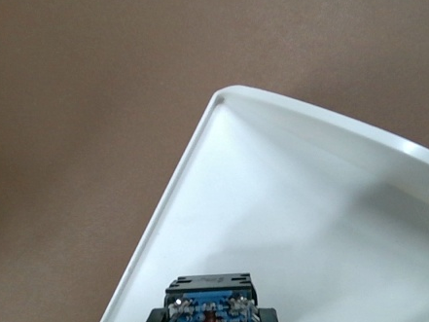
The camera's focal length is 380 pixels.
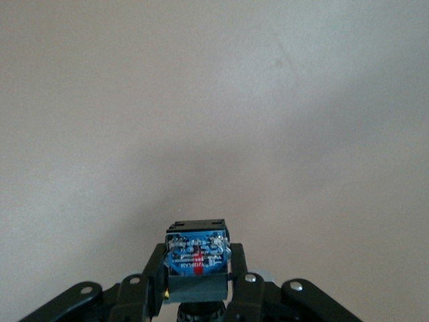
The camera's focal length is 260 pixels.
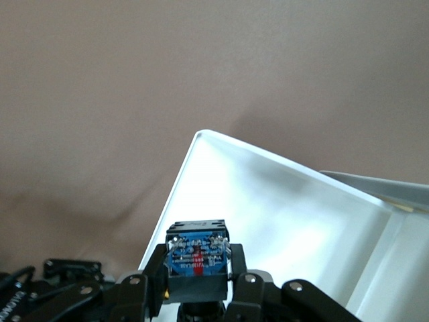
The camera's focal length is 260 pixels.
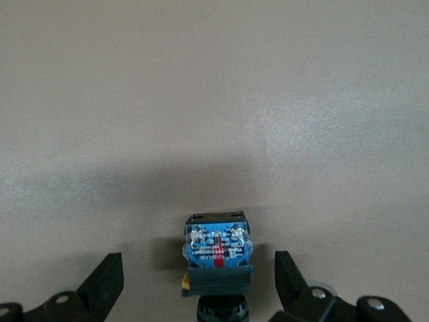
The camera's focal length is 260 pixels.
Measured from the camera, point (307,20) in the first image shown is 26.7 cm away.
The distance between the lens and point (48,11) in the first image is 27.8 cm.
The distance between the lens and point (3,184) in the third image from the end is 32.5 cm.
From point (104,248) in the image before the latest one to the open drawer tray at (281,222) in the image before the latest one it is 22.6 cm.
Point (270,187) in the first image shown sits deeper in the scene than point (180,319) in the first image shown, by 4.4 cm.
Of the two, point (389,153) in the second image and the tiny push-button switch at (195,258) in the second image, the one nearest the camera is the tiny push-button switch at (195,258) in the second image.
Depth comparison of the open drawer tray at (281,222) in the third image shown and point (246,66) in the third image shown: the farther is point (246,66) in the third image shown.
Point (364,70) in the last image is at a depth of 16.1 cm.
